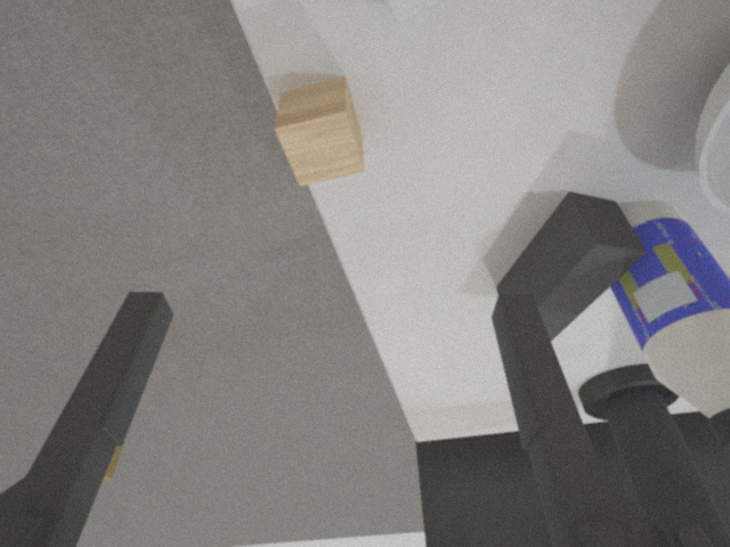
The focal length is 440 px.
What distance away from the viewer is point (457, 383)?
17.13 inches

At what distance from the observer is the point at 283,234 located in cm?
112.4

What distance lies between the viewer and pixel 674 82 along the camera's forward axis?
20.6 cm

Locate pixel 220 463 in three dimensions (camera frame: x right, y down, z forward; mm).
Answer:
(-809, 1065, 2454)

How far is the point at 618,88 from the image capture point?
207 millimetres

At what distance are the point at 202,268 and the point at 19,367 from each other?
965mm

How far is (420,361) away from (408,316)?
74 mm

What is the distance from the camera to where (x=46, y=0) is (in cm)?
71.3

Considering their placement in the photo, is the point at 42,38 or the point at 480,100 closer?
the point at 480,100

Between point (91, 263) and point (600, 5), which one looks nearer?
point (600, 5)

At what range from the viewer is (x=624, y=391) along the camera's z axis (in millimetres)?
413

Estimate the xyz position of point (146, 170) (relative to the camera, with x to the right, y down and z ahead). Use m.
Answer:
(-0.482, -0.228, 0.966)

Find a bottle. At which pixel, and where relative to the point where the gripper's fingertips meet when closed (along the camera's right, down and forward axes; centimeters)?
[680,311], offset (16.6, 1.0, 9.2)

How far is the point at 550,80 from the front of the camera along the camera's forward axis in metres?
0.204

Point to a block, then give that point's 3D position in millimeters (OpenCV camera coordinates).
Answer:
(574, 259), at (115, -8, 240)

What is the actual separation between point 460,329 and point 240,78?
2.259 ft

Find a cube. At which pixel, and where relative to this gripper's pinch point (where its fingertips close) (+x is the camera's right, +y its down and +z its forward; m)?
[321,131], offset (-0.009, -0.069, 0.062)

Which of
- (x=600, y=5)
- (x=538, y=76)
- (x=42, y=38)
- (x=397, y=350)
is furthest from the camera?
(x=42, y=38)

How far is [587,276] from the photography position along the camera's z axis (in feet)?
0.804

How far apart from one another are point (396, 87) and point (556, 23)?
71 millimetres
